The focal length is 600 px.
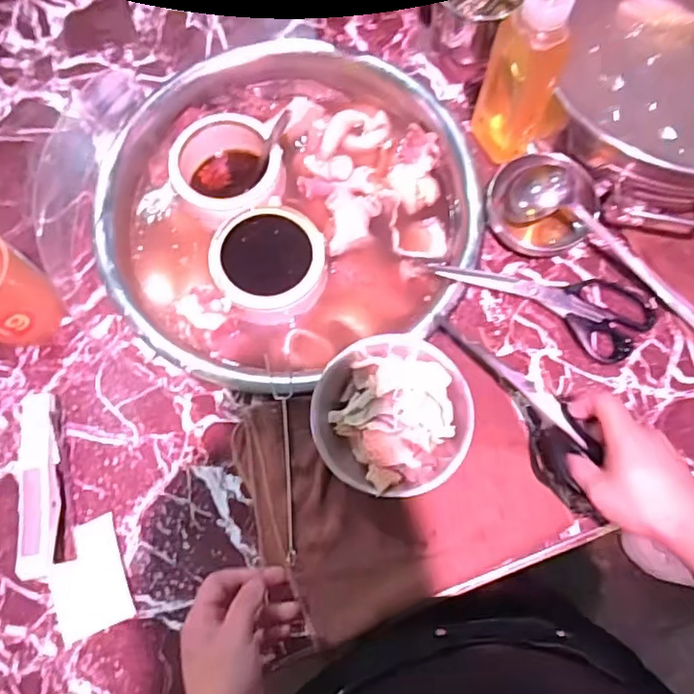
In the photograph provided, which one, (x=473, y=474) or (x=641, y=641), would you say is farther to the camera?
(x=641, y=641)

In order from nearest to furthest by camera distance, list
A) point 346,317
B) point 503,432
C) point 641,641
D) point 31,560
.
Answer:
point 31,560 < point 503,432 < point 346,317 < point 641,641

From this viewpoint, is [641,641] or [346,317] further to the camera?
[641,641]

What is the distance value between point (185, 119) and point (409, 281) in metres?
0.345

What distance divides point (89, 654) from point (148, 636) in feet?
0.185

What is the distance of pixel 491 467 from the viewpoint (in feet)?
1.974

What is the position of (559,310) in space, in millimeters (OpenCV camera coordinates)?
(229, -40, 650)

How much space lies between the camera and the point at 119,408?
0.631m

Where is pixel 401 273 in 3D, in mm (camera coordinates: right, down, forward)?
(63, -86, 706)

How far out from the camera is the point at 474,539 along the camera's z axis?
589 mm

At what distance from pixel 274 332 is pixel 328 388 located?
0.479ft

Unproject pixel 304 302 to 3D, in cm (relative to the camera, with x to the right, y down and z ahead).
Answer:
(-4.9, -5.2, 69.8)

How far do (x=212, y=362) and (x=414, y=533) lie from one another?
27.5cm

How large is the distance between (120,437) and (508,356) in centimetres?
41.5

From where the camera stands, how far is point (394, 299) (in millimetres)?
696

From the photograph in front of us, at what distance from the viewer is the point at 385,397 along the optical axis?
22.27 inches

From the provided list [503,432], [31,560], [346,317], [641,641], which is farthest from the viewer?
[641,641]

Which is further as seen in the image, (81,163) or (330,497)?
(81,163)

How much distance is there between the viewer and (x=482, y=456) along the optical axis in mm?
605

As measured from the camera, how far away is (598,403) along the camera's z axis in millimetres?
518

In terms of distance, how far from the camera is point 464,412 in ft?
1.914

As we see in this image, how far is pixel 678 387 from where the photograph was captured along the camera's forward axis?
0.634 meters

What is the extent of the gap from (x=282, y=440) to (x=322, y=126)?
0.401m
